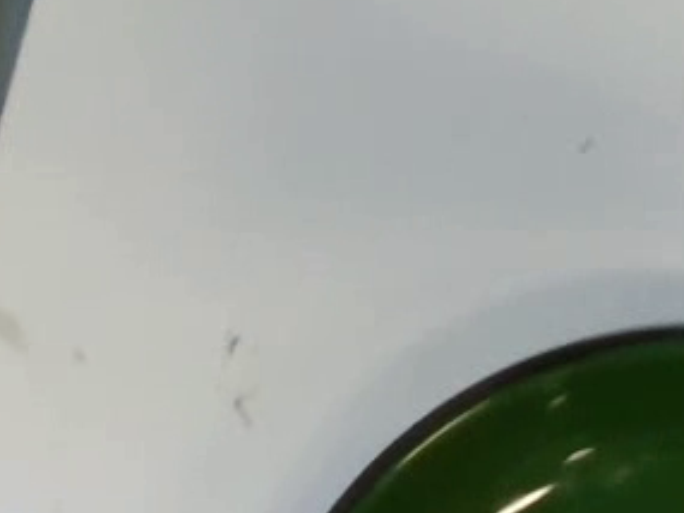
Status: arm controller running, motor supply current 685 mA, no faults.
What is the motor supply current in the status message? The motor supply current is 685 mA.
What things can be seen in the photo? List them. A white surface with a few dark marks and part of a shiny green round dish with a dark rim.
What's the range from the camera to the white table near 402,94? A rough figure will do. 0.43m
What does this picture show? It shows the edge of a shiny green dish resting on a smudged white surface.
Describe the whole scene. A pale white surface fills most of the view, with a few small dark smudges on it. Part of a glossy green dish with a dark rim shows in the lower right corner, casting a soft shadow. The picture is a little blurry.
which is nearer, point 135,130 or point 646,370 point 646,370
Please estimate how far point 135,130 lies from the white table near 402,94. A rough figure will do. 0.08m
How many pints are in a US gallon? 8 pints
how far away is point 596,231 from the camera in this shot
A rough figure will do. 0.40m
